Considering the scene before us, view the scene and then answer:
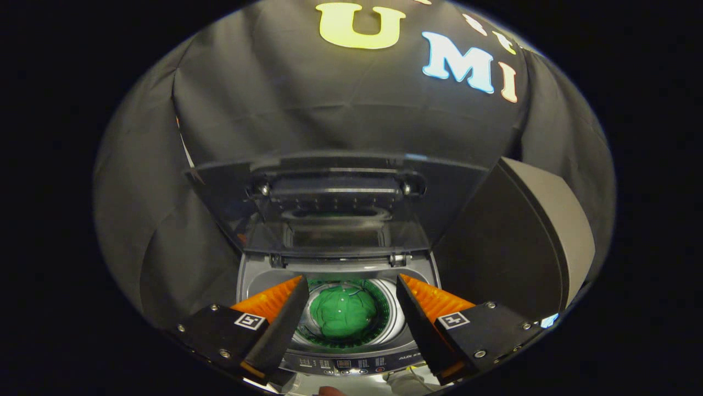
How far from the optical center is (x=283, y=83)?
1.297 ft

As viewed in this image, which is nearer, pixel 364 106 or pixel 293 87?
pixel 293 87

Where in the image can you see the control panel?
[342, 363]

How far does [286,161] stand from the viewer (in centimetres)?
16.5

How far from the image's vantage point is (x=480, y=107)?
539mm

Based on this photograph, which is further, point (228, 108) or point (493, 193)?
point (228, 108)

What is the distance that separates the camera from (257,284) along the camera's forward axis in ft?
0.890

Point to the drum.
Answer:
(384,316)

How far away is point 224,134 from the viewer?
1.377ft

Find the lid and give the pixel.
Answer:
(334,206)

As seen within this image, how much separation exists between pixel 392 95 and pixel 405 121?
5.10 inches

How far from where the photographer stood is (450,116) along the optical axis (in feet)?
1.933

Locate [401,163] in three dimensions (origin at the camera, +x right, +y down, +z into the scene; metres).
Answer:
(0.047, -0.050, 0.180)

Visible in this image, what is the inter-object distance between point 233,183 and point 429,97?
2.341 ft

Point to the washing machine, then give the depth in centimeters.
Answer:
(258, 275), 27.8 centimeters

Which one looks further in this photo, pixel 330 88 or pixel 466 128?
pixel 466 128

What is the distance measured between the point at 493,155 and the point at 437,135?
1.420 feet

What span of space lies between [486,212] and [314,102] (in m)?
0.583

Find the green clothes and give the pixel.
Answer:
[341,313]

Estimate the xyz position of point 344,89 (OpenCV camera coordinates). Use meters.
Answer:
(-0.038, -0.437, 0.473)

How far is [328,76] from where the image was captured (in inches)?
16.64

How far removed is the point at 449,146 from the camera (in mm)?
696
